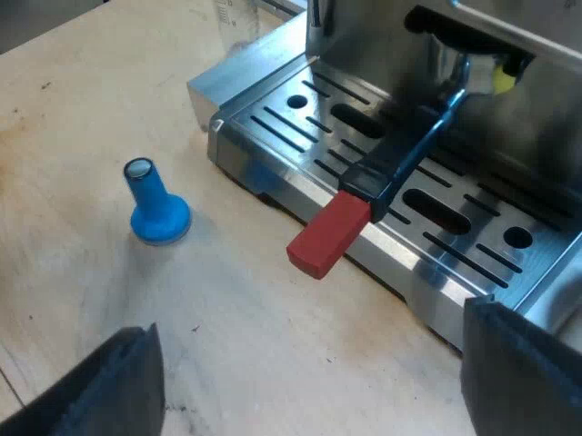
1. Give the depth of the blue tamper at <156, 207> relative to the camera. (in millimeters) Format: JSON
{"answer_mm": 453}
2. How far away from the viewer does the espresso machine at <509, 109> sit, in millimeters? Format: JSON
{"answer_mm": 402}
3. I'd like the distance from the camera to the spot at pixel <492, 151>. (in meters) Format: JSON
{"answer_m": 0.432}
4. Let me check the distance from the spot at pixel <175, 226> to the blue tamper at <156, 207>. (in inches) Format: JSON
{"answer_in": 0.9}
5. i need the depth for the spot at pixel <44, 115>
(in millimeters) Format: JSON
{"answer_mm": 592}
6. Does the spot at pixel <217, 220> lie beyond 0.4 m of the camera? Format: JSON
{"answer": true}
